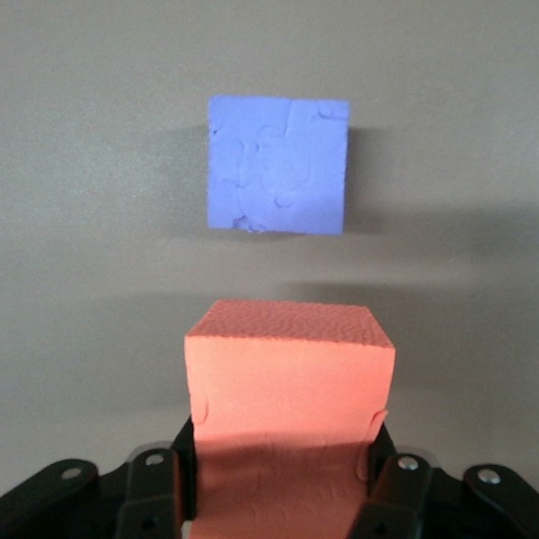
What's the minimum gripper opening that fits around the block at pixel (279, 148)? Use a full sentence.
To fit around the block at pixel (279, 148), the fingers should spread 0.060 m.
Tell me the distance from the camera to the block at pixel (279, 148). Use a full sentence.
The distance between the camera and the block at pixel (279, 148) comes out to 0.192 m.
